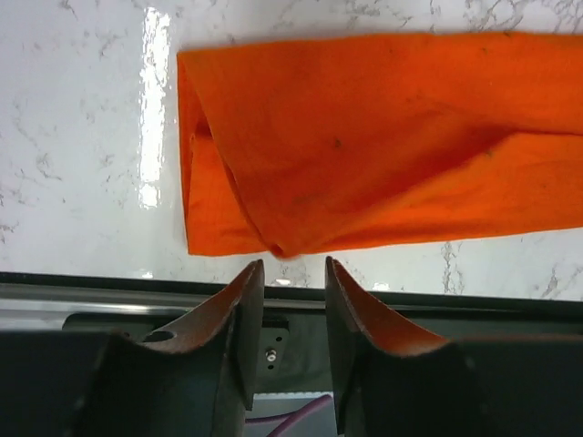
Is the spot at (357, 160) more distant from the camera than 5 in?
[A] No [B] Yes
[B]
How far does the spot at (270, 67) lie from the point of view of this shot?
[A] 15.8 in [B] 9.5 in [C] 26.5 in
[B]
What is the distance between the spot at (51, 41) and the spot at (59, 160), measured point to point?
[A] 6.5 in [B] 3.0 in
[B]
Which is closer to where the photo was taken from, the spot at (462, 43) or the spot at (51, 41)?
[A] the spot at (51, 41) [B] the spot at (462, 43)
[A]
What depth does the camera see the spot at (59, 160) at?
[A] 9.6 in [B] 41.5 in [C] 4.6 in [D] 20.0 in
[A]
